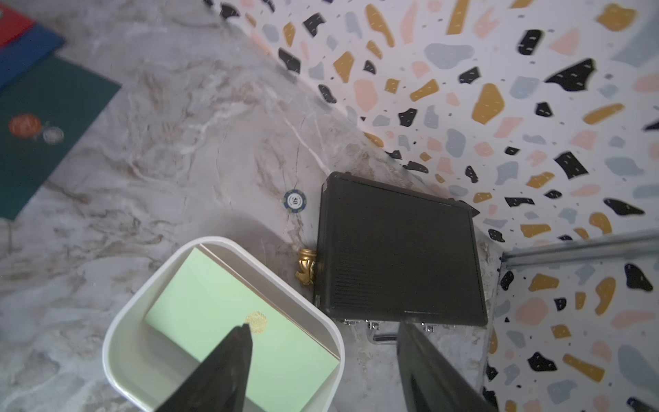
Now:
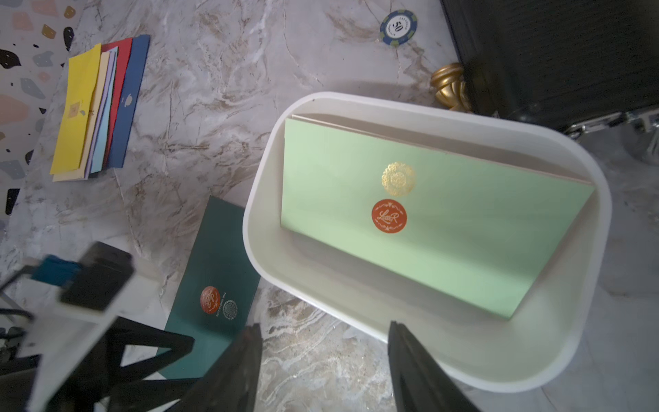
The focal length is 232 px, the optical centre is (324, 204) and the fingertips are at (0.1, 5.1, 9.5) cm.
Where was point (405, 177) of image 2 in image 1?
[260, 323]
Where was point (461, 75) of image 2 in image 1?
[314, 258]
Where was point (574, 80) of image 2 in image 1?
[351, 300]
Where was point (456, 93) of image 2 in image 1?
[308, 267]
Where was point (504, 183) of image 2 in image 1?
[307, 347]
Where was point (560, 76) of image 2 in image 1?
[347, 295]
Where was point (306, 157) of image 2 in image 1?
[196, 279]
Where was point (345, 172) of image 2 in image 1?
[221, 301]
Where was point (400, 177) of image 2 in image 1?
[257, 322]
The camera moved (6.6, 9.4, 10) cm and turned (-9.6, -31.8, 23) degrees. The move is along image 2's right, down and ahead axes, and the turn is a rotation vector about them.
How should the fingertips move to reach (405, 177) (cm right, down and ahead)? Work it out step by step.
In image 1: (260, 323)
Lens distortion: small, but non-square pixels can throw off triangulation
Depth ≈ 18.5 cm
Right of the camera ≈ 6.4 cm
Down from the camera ≈ -2.0 cm
From the fingertips = (right, down, depth) - fingertips = (6.4, -2.0, 18.5) - (0.1, 5.1, 9.5) = (6.3, -7.1, 9.0) cm
Would closing now pinch that exact spot? no
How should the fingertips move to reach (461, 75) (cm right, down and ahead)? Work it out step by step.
In image 1: (314, 258)
Lens distortion: small, but non-square pixels can throw off triangulation
Depth ≈ 22.0 cm
Right of the camera ≈ 13.0 cm
Down from the camera ≈ -11.5 cm
From the fingertips = (right, down, depth) - fingertips = (13.0, -11.5, 22.0) - (0.1, 5.1, 9.5) = (12.9, -16.6, 12.5) cm
Would closing now pinch that exact spot? no
